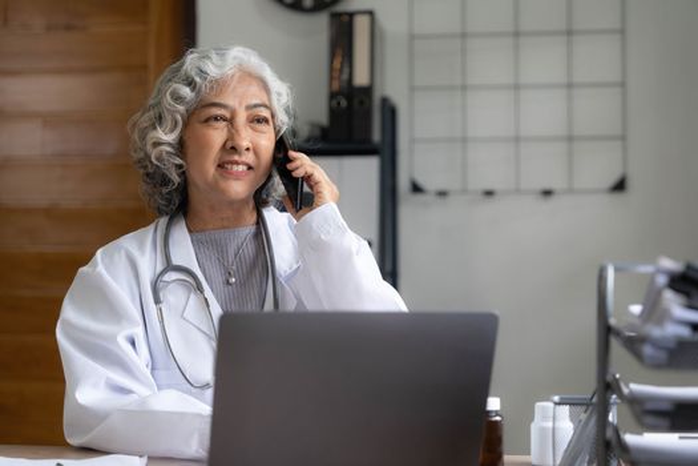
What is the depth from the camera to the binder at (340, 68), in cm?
323.0
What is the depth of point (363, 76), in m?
3.213
